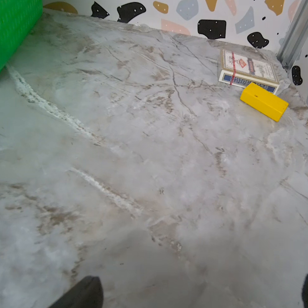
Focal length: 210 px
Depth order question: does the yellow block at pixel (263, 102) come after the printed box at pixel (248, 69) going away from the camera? no
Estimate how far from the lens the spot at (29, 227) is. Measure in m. approx. 0.165 m
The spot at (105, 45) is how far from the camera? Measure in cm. approx. 32.6 cm
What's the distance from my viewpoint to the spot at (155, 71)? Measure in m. approx. 0.299 m
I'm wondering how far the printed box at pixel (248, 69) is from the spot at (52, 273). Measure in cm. approx. 30.5 cm
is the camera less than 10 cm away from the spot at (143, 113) no
